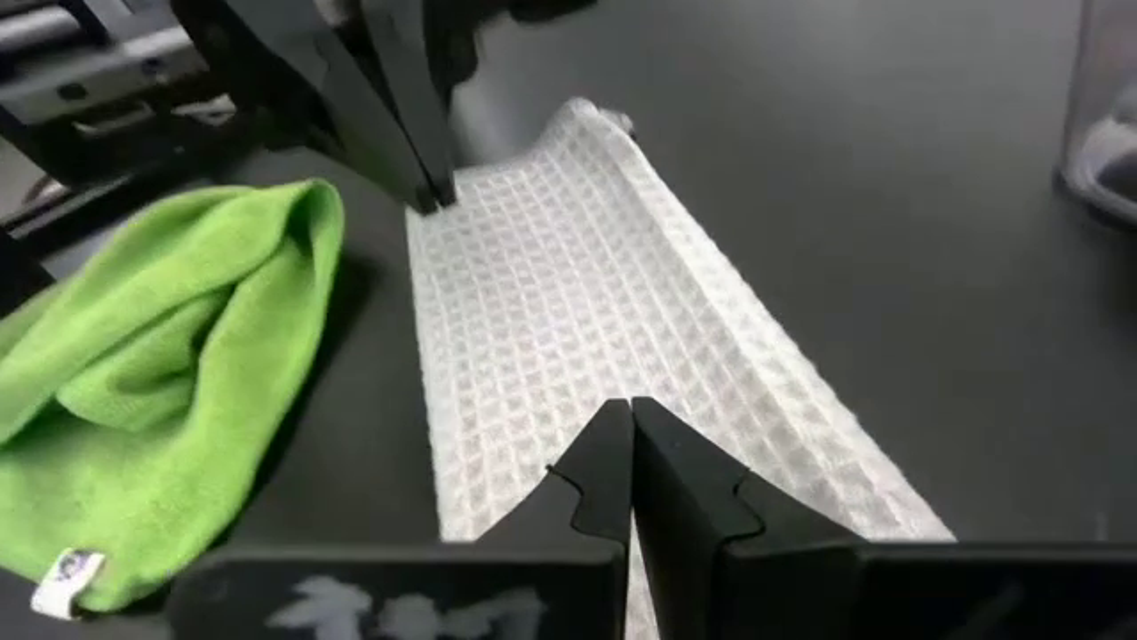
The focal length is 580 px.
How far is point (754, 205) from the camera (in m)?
0.211
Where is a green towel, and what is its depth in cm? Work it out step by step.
Position in the image: (160, 349)
Edge pixels: (39, 581), (233, 187)
Size in the image = √((233 - 39)² + (581 - 187)²) = 439 px
Physical size ≈ 18.7 cm
Depth = focal length × physical size / size in the image = 580 × 18.7 / 439 = 24.7 cm
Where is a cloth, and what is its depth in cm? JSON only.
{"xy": [587, 303], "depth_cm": 20.2}
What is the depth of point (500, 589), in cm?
3.5
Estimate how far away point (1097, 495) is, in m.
0.116
